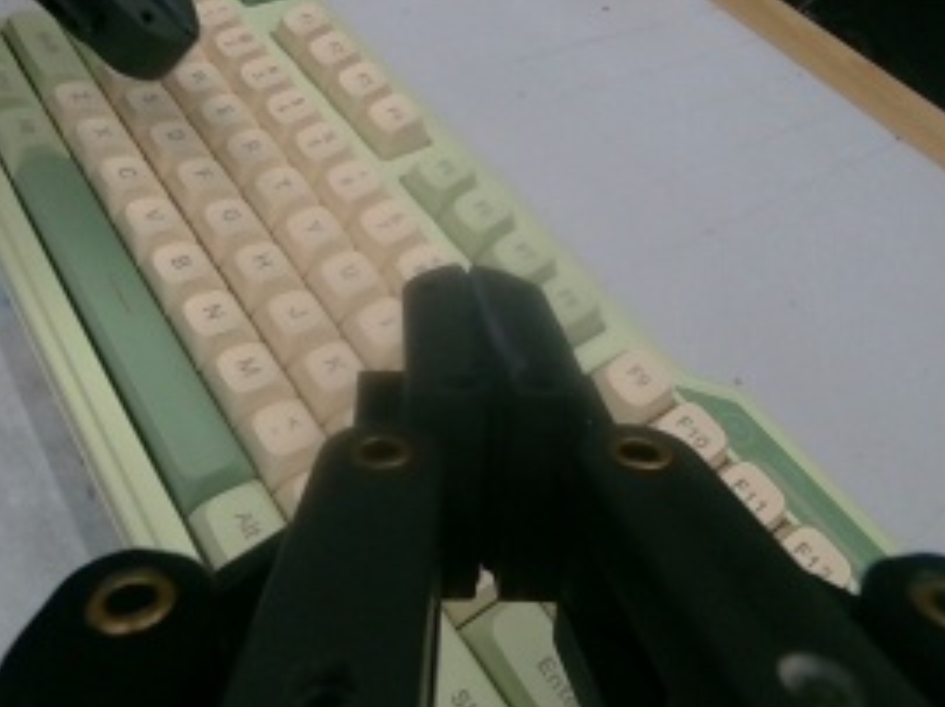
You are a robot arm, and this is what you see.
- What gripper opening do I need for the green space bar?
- It's about 1.8cm across.
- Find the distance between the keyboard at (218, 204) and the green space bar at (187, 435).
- Roughly 7.2cm in a straight line.
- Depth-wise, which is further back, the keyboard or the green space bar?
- the keyboard
